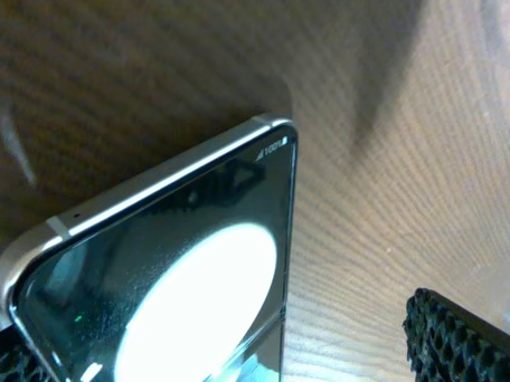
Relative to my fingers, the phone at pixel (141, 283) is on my left.
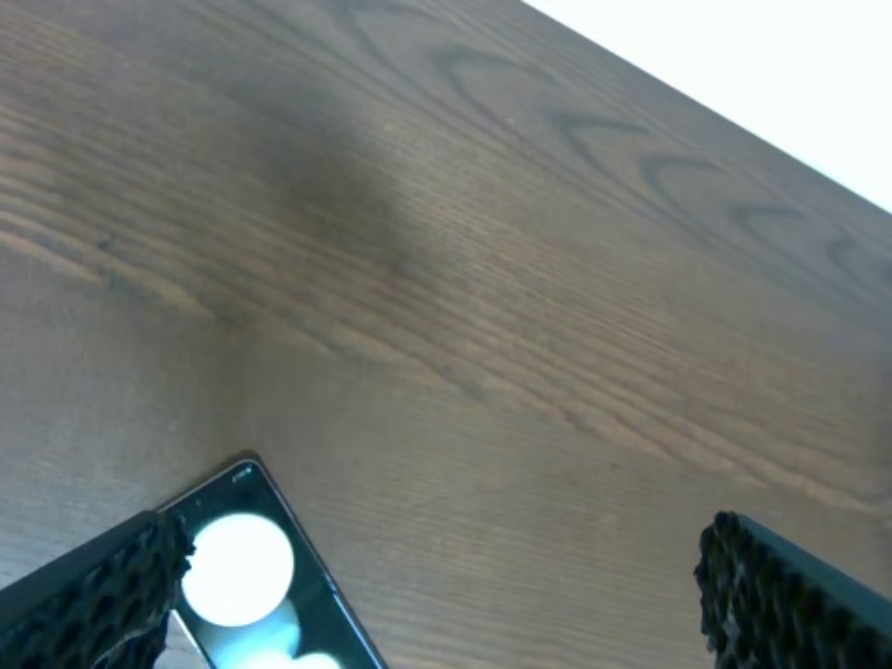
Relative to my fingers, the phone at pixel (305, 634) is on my left.
